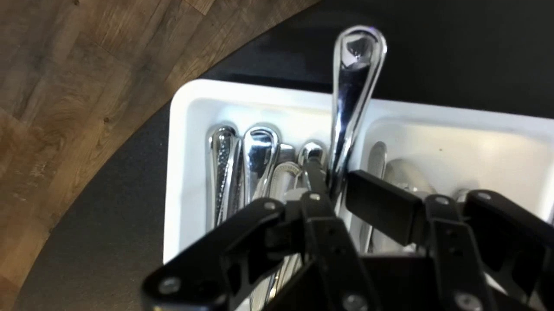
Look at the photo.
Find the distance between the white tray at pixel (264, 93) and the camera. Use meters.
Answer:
About 0.184 m.
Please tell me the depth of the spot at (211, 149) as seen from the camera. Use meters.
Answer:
Roughly 0.194 m.
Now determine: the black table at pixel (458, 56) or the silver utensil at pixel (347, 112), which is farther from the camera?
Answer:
The black table is the more distant one.
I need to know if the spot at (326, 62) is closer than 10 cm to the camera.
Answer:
no
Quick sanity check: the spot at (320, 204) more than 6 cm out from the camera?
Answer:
yes
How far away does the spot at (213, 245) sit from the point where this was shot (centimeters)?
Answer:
About 9.8 cm from the camera.
